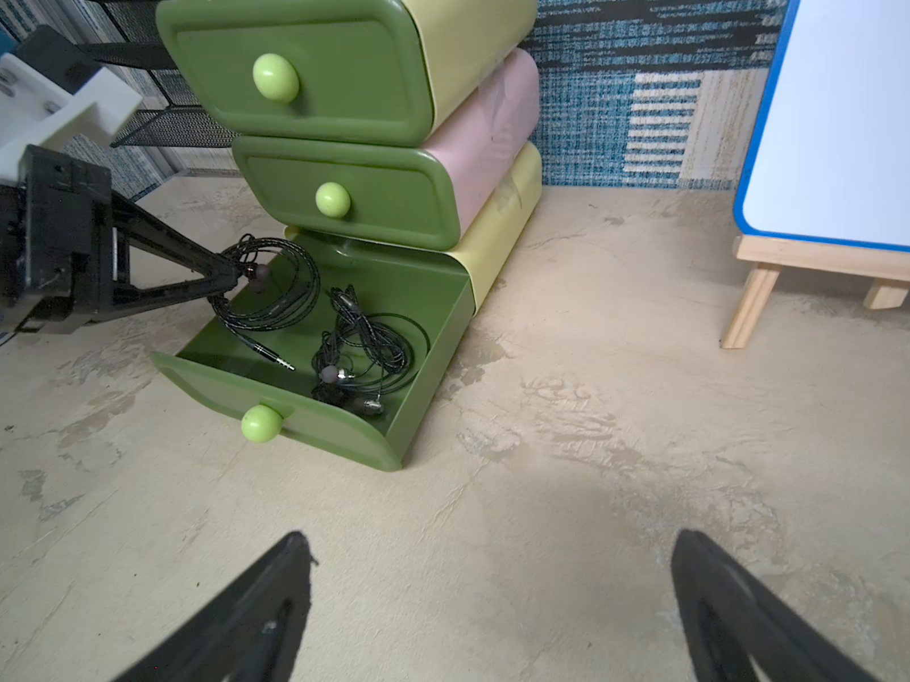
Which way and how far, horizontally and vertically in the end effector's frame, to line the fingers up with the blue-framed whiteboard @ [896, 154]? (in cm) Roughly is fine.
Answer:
23 right, 8 up
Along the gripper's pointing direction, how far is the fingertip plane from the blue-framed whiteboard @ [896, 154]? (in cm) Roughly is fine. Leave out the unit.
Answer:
18
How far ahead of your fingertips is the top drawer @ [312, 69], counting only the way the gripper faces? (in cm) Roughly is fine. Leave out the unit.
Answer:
21
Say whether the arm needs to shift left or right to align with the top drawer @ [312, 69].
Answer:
left
